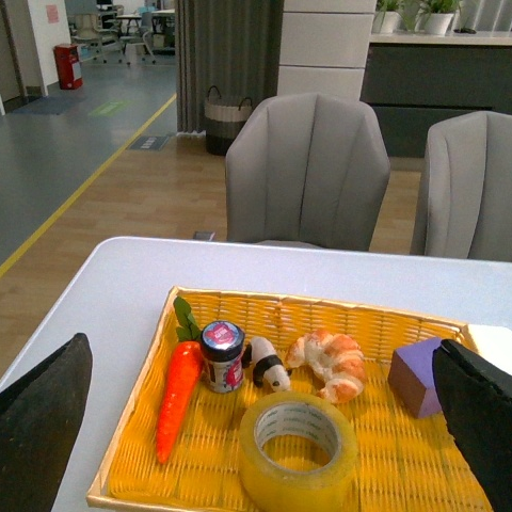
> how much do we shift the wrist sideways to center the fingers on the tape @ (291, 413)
Roughly 0.067 metres to the right.
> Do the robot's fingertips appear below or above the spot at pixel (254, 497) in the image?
The robot's fingertips appear above the spot at pixel (254, 497) in the image.
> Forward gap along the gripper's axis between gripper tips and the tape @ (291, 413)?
Still 0.223 metres.
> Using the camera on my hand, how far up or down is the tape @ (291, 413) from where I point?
0.285 metres down relative to the gripper axis.
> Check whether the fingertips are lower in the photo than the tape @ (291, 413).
No.
